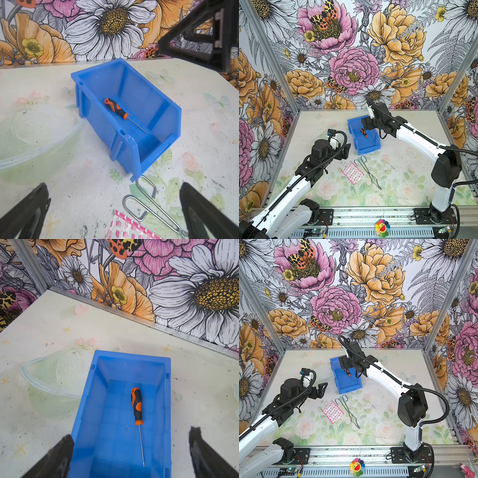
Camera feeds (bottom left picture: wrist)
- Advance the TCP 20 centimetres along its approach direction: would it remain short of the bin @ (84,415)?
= No.
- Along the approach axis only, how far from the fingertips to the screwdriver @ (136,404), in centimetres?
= 17.6
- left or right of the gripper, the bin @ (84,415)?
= left
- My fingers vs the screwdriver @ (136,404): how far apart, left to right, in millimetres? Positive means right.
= 15
